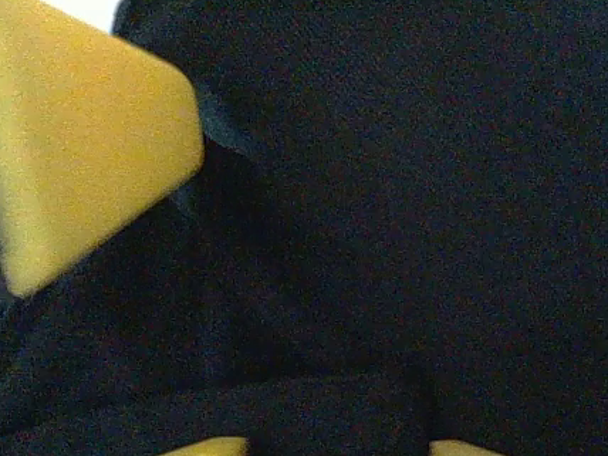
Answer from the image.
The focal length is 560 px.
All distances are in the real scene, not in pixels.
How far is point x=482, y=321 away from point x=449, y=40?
It's about 5.7 cm.

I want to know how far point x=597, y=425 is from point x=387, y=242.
Roughly 4.9 cm in a straight line.

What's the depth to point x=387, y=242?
Around 11.1 cm.

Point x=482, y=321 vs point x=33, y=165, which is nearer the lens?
Point x=33, y=165 is closer to the camera.

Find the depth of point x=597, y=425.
Roughly 8.4 cm from the viewpoint.

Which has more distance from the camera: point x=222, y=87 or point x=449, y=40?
The more distant is point x=222, y=87.

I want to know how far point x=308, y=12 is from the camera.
13.7 cm from the camera.

